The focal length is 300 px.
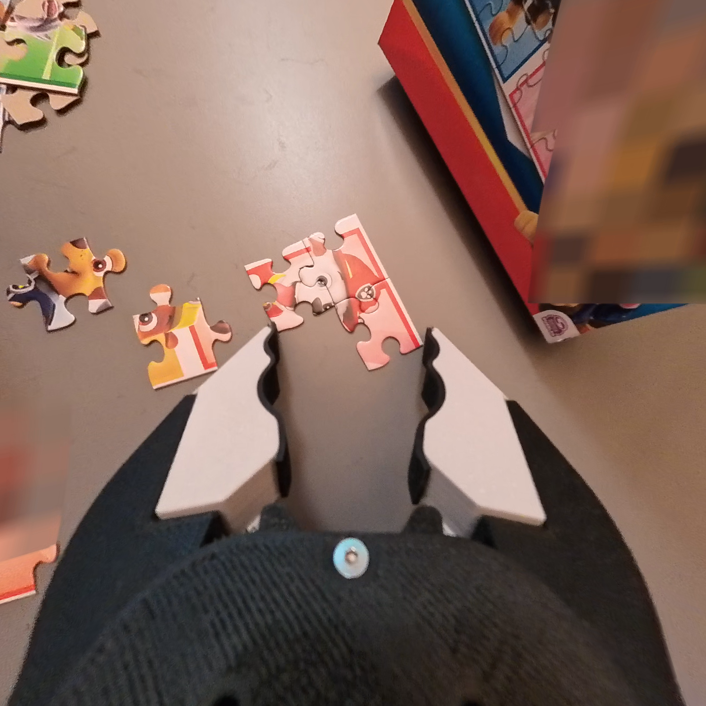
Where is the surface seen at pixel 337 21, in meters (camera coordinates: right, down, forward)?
(-0.009, -0.191, 0.170)

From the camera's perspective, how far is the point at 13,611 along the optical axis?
0.134 metres

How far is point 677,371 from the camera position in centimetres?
16.8

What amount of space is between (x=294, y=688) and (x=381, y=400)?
0.121m

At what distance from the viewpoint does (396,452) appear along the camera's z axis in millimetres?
153

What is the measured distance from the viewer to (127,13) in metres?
0.162

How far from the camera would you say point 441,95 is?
0.139 meters

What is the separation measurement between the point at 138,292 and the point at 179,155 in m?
0.076

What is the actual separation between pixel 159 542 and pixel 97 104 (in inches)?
8.63

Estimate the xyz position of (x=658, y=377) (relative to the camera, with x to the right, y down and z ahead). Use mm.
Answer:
(171, 14, 166)

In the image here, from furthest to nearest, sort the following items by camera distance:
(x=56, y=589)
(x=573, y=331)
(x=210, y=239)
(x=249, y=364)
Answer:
(x=210, y=239) > (x=573, y=331) > (x=249, y=364) > (x=56, y=589)

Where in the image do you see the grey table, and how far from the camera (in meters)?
(214,160), 0.159 meters

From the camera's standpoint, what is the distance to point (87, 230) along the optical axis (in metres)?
0.151

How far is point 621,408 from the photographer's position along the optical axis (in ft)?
0.536

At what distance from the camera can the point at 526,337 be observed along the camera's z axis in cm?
16.3

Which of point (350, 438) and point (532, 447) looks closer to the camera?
point (532, 447)

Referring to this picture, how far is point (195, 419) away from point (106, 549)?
0.106 feet

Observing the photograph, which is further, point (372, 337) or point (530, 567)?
point (372, 337)
